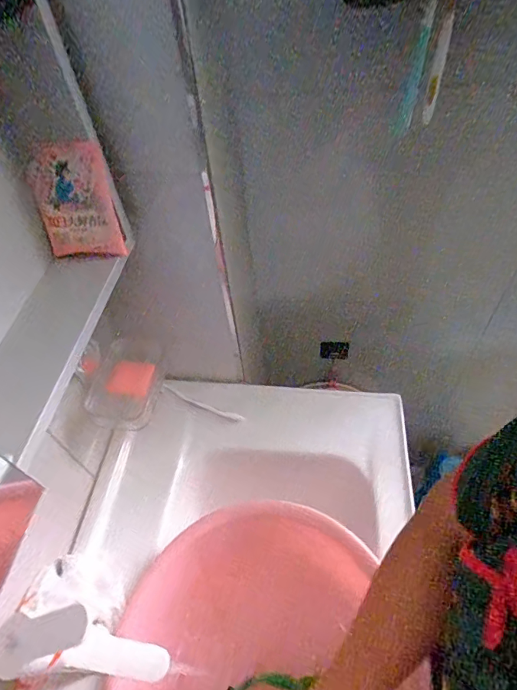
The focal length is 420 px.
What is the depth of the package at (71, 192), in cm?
42.7
